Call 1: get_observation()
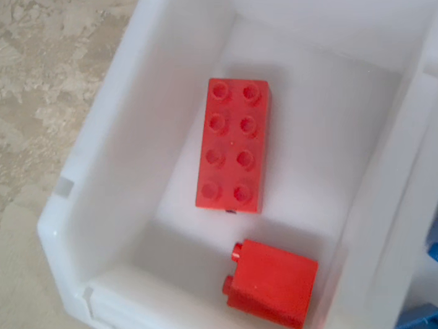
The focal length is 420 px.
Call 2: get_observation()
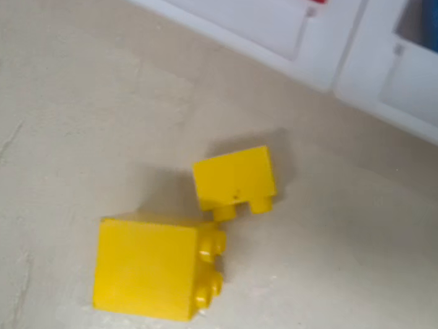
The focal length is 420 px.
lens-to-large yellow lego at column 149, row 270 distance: 0.15 m
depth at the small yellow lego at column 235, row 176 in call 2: 0.17 m
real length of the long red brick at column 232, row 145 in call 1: 0.06 m
